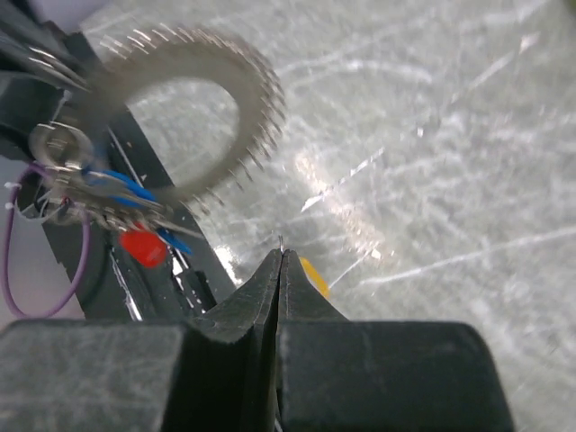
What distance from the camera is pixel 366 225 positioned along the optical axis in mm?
357

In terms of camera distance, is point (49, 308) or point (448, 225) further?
point (49, 308)

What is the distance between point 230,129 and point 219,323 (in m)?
0.387

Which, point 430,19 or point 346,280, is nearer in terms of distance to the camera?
point 346,280

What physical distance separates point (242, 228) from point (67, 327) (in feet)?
1.159

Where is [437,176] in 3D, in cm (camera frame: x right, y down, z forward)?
(14.6, -3.8, 35.9)

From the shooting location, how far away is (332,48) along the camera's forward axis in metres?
0.445

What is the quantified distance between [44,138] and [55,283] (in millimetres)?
314

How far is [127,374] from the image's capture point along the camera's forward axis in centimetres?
3.1

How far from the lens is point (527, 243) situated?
1.048 ft

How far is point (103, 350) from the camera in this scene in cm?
3.2

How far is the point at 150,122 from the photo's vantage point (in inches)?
18.44

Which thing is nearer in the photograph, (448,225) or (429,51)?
(448,225)

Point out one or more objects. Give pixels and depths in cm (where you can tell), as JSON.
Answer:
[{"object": "ring", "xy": [180, 117]}, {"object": "red key", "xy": [144, 246], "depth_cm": 24.5}]

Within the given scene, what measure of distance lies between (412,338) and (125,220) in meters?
0.226

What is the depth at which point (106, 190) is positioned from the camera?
0.201m

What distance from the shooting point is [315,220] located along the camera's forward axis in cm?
37.0

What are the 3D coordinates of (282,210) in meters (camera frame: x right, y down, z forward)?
(-0.013, -0.005, 0.383)
